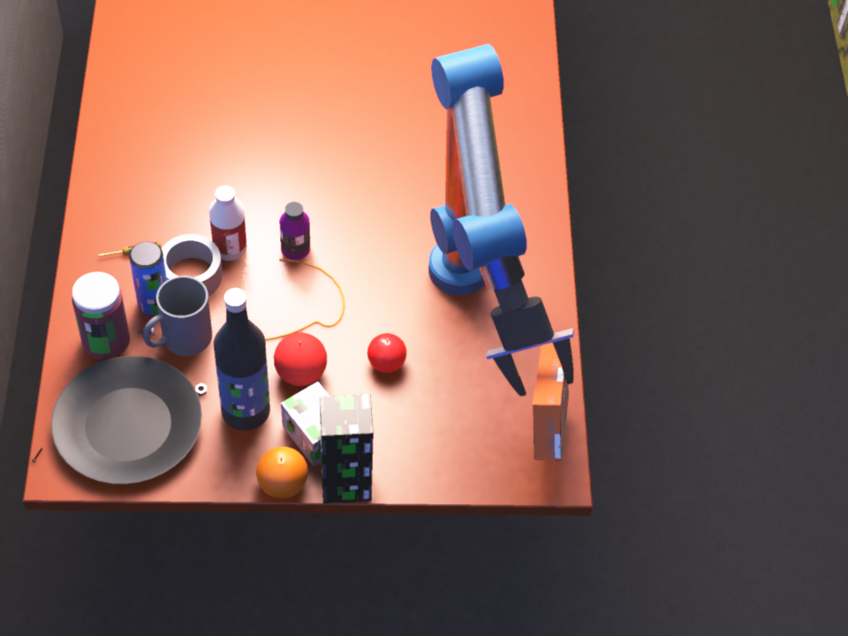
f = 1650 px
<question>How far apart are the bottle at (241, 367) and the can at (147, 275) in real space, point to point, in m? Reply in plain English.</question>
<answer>The real-world distance between the bottle at (241, 367) and the can at (147, 275) is approximately 0.27 m.</answer>
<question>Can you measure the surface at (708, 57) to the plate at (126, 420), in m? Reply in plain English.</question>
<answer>The 3D distance between the surface at (708, 57) and the plate at (126, 420) comes to 2.28 m.</answer>
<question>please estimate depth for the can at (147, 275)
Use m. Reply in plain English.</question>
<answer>The z-distance from the camera to the can at (147, 275) is 2.55 m.</answer>
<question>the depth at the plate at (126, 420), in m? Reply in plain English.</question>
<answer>From where the picture was taken, the plate at (126, 420) is about 2.53 m away.</answer>
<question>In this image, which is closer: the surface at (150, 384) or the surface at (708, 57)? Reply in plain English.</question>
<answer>Looking at the surface at (150, 384) and the surface at (708, 57), the camera sits closer to the surface at (150, 384).</answer>
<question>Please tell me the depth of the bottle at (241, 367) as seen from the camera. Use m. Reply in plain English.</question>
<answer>From where the picture was taken, the bottle at (241, 367) is about 2.38 m away.</answer>
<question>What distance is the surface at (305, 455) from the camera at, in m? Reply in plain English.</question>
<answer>Relative to the camera, the surface at (305, 455) sits at a depth of 2.51 m.</answer>
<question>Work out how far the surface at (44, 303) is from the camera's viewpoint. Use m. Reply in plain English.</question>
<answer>The depth of the surface at (44, 303) is 3.75 m.</answer>
